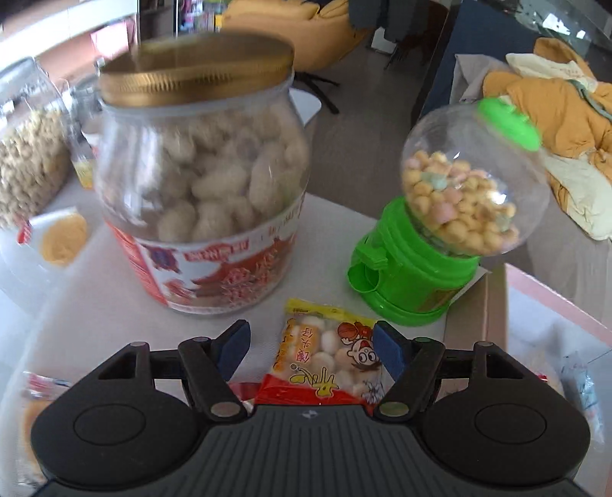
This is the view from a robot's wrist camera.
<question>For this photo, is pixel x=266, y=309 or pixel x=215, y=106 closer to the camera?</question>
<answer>Pixel x=215, y=106</answer>
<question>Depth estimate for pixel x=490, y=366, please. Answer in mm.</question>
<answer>73 mm</answer>
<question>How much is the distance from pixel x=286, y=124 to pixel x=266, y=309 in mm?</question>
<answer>114 mm</answer>
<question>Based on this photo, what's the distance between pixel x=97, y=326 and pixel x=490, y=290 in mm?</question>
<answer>255 mm</answer>
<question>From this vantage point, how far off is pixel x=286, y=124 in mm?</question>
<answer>114 mm</answer>
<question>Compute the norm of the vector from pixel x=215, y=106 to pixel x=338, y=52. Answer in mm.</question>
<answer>1406 mm</answer>
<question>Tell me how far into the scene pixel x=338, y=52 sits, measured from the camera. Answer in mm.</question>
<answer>1115 mm</answer>
